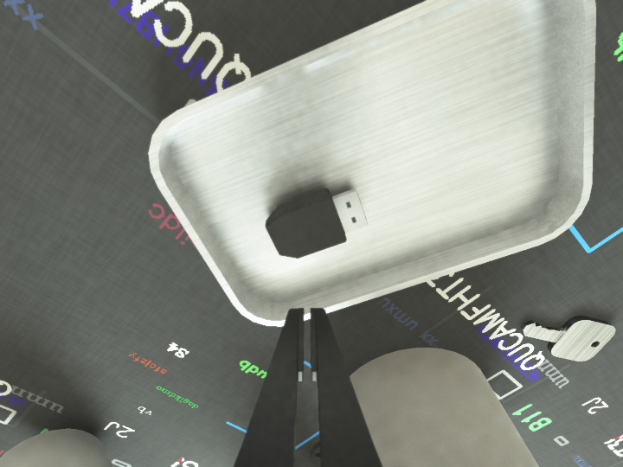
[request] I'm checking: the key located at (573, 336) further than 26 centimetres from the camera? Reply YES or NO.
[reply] NO
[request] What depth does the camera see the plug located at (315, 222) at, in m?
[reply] Around 0.111 metres.
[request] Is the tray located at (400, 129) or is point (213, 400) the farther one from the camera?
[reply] Point (213, 400) is farther.
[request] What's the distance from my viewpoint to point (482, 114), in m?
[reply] It's 0.106 metres away.
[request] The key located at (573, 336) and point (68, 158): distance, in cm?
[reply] Close to 22.6 centimetres.
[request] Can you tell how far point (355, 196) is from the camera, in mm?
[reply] Somewhere near 110 millimetres.
